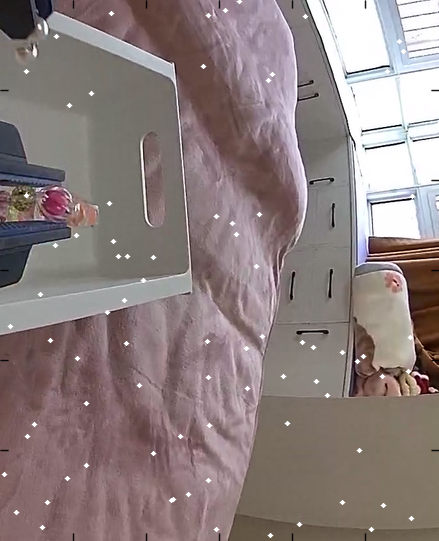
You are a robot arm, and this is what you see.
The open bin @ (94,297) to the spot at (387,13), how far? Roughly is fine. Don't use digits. Two hundred forty-seven centimetres
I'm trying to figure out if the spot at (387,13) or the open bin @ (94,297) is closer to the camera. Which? The open bin @ (94,297)
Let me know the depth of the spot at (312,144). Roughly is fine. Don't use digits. Two hundred eight centimetres
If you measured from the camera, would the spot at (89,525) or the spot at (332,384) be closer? The spot at (89,525)
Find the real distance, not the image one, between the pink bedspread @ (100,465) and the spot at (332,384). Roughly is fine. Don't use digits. One hundred twenty-one centimetres
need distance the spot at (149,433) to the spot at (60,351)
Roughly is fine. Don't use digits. Fifteen centimetres
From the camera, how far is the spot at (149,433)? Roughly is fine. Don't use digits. Forty centimetres
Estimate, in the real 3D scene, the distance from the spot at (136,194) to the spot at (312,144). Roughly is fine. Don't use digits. One hundred ninety-five centimetres
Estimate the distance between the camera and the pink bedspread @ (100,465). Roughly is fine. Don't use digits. Thirty-three centimetres
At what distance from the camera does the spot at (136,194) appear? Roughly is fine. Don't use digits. Thirty-two centimetres
